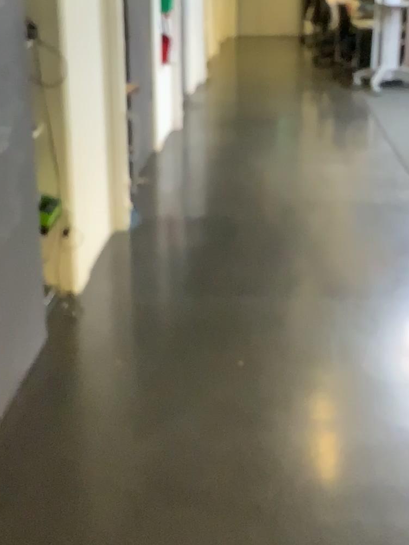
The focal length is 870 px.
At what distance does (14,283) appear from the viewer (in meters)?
3.28

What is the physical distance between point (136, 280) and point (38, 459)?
5.48 ft

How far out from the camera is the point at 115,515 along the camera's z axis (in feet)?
8.72

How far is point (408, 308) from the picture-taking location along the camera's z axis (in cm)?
409

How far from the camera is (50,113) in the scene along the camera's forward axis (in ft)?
13.2

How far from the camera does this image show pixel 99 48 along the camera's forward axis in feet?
14.4

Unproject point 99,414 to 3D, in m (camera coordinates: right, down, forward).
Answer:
(-0.38, 0.51, 3.21)

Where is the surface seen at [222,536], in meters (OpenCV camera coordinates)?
(0.05, 0.75, 2.57)

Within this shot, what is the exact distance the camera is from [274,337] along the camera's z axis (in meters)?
3.83

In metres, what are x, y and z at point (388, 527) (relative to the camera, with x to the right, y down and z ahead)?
(0.53, 0.73, 2.59)

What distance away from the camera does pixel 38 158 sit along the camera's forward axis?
4.00 meters

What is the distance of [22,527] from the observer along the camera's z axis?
260 cm

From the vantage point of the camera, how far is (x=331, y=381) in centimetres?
343
